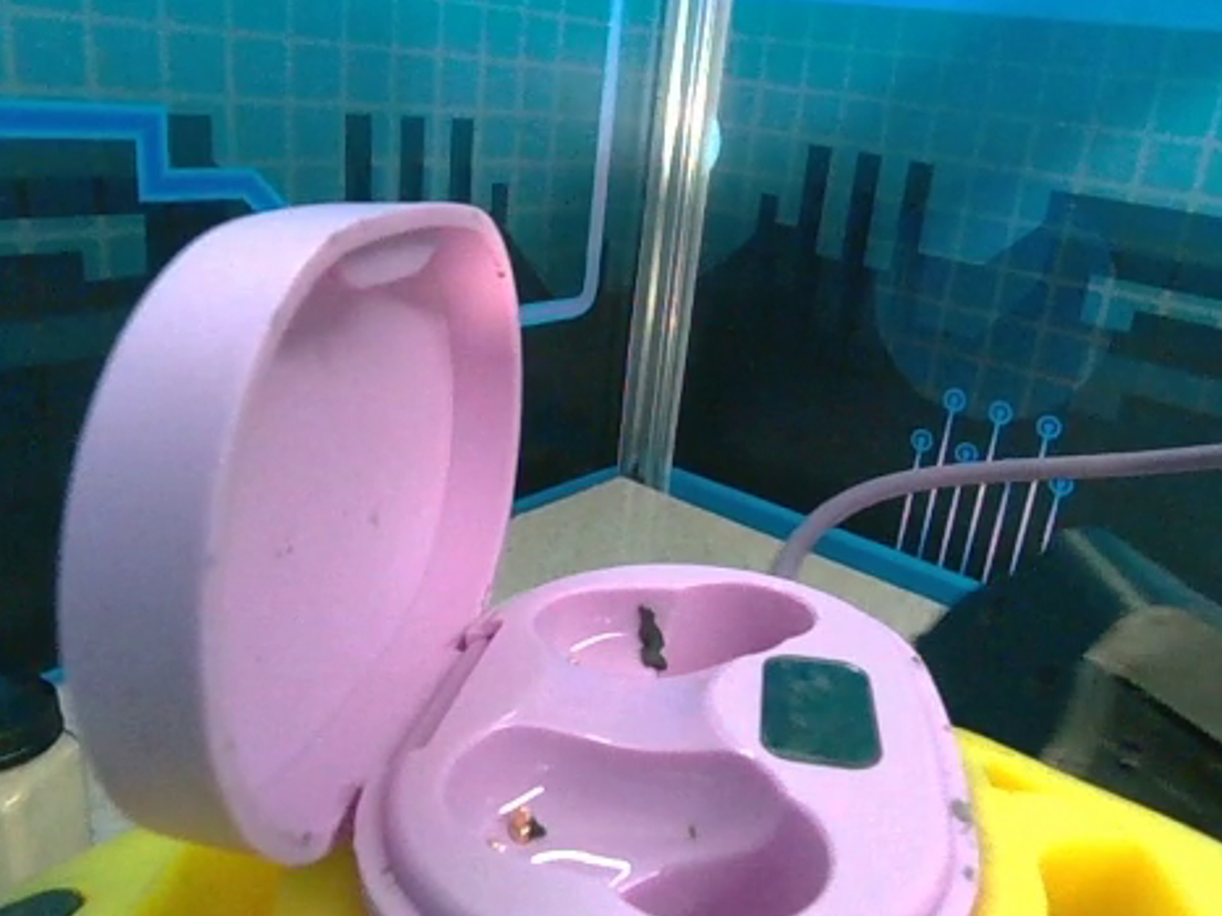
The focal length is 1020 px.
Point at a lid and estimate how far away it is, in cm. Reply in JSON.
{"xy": [289, 495], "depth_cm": 6.7}
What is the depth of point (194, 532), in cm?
4.5
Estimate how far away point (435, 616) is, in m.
0.09
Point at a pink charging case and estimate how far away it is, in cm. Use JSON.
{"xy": [650, 804], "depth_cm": 6.7}
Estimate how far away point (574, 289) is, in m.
0.84
